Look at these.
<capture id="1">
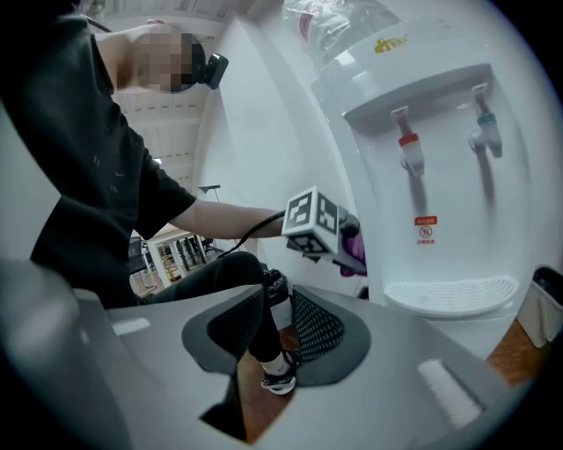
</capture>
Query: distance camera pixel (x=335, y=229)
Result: 7.0 inches.
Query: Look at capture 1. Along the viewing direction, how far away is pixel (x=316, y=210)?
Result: 6.4 inches.
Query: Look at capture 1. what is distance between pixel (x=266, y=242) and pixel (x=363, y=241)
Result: 28.8 inches.
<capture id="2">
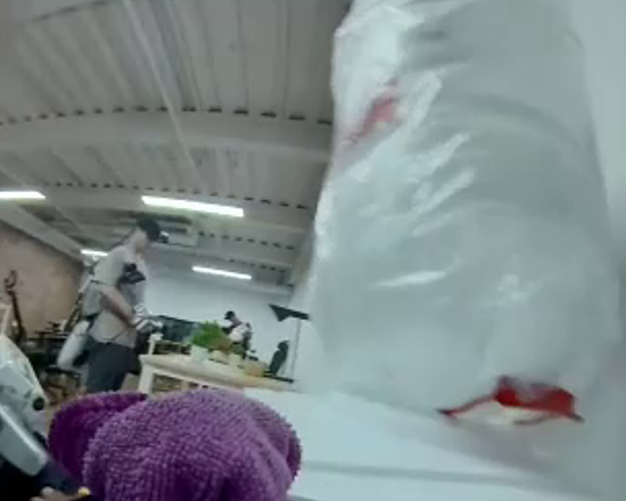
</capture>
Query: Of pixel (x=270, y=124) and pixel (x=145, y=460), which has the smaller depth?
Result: Pixel (x=145, y=460).
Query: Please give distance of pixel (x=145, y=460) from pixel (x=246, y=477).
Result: 1.0 inches.
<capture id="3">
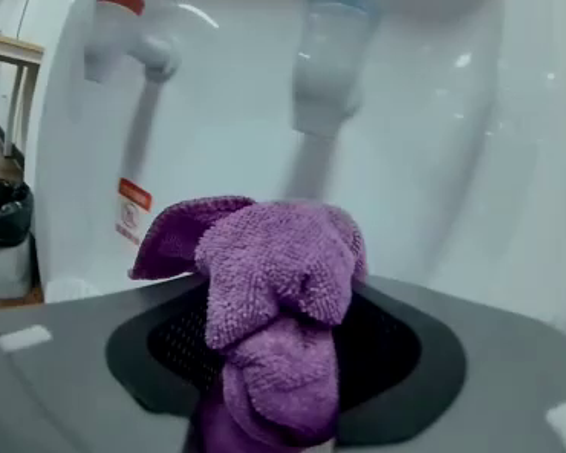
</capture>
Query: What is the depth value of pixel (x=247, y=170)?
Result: 3.7 inches.
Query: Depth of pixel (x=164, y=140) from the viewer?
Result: 3.9 inches.
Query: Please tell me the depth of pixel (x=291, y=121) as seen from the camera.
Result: 3.3 inches.
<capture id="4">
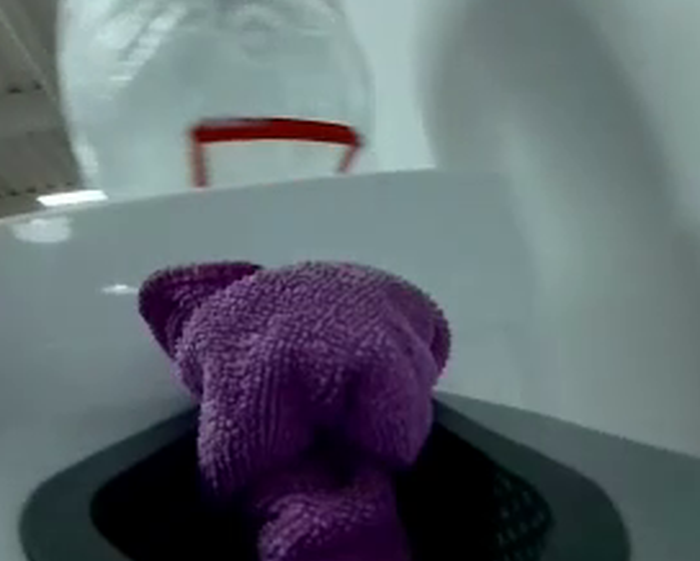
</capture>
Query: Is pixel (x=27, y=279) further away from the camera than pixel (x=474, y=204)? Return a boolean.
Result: False
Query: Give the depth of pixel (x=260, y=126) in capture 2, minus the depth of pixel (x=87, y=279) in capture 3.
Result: 105.0 inches.
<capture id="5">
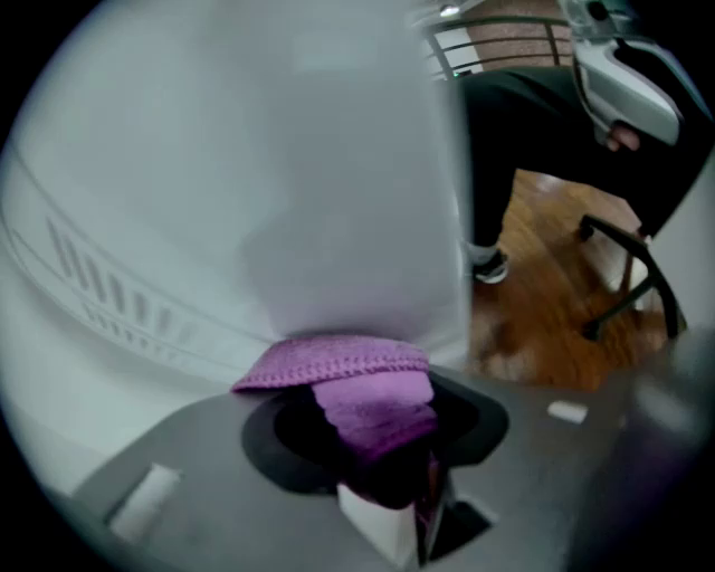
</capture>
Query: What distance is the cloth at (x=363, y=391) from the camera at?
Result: 2.7 inches.
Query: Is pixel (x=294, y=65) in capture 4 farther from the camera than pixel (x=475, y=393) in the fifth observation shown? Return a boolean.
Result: True
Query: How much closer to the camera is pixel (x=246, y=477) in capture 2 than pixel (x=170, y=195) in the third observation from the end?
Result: 1.9 inches.
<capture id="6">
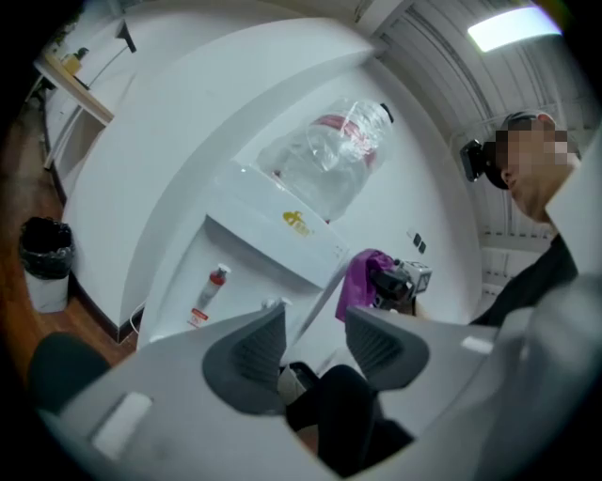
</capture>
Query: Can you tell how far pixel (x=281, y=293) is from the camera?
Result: 10.2 inches.
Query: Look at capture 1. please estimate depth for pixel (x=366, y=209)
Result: 6.6 inches.
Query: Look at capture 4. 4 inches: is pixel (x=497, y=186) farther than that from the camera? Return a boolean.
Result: True
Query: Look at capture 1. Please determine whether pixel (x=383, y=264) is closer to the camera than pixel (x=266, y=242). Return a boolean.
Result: True
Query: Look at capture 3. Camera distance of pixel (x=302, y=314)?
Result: 3.0 inches.
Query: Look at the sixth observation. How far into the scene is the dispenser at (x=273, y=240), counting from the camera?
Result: 8.4 inches.
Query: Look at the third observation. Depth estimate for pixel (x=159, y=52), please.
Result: 3.3 inches.
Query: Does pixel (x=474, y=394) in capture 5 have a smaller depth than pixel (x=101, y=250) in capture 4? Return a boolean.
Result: True
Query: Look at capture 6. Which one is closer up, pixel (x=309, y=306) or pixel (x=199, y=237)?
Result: Pixel (x=199, y=237).
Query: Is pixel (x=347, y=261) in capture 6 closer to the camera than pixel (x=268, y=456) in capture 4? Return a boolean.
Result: False
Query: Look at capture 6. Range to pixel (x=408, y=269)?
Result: 11.6 inches.
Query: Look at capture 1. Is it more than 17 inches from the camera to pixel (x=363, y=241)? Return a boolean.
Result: False
